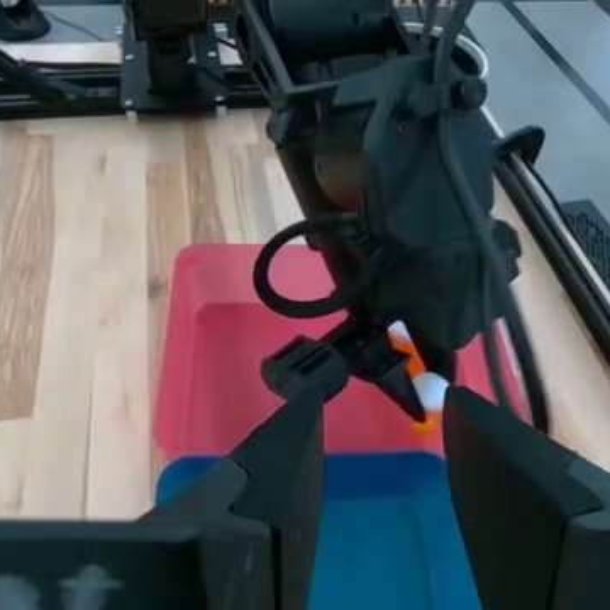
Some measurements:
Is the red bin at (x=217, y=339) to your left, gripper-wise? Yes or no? yes
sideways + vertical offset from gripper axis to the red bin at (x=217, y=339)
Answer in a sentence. It's 4.3 inches left and 5.6 inches down in the gripper's frame.
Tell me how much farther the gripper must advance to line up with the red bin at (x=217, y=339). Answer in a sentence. The axial distance from the jaws to the red bin at (x=217, y=339) is 14.4 inches.
